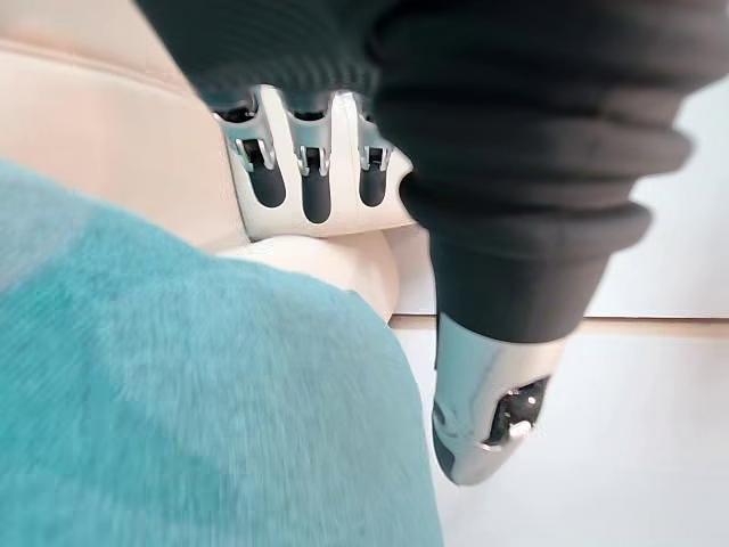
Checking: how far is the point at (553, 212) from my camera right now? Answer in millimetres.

61

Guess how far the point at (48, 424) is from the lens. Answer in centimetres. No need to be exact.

5

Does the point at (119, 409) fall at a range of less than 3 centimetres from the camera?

no

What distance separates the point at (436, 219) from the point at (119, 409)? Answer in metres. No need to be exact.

0.07

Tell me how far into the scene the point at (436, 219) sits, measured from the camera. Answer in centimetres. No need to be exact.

7

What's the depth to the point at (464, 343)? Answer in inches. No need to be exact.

4

